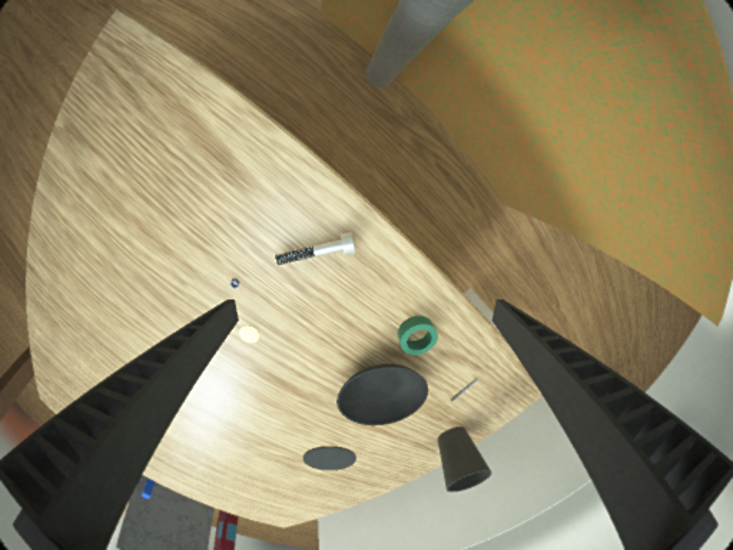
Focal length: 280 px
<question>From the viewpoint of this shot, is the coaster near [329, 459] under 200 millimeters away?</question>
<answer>No.</answer>
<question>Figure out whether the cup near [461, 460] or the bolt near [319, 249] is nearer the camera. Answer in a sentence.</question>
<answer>Between the bolt near [319, 249] and the cup near [461, 460], the one that comes first in depth is the bolt.</answer>
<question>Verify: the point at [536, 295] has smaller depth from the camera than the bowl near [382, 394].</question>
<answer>No.</answer>
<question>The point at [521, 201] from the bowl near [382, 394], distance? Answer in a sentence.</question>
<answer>The estimated distance from the bowl near [382, 394] to the point at [521, 201] is 770 millimeters.</answer>
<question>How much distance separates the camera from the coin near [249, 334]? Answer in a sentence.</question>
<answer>From the viewpoint of this photo, the coin near [249, 334] is 319 millimeters away.</answer>
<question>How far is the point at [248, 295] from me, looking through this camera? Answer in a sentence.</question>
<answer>The scene depth at the point at [248, 295] is 299 millimeters.</answer>
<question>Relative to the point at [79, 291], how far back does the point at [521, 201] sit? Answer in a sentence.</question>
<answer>The point at [521, 201] is more remote from the camera than the point at [79, 291] by 547 millimeters.</answer>
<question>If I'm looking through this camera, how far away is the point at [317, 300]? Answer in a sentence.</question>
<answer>From where the picture was taken, the point at [317, 300] is about 311 millimeters away.</answer>
